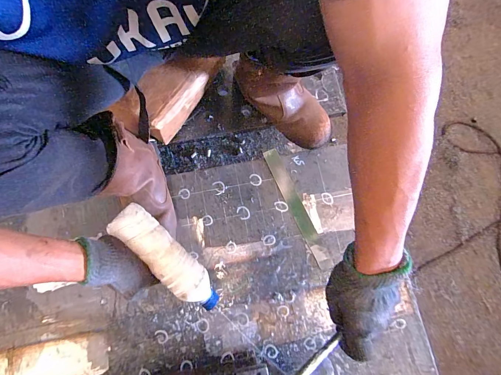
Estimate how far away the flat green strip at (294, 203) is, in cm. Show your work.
Endpoints: (268, 150), (327, 270)
True size ≈ 28.8 cm
Size in the image = √((327 - 268)² + (270 - 150)²) = 134 px
Focal length ≈ 290 px
Distance from the camera = focal length × true size / size in the image = 290 × 28.8 / 134 = 62.3 cm
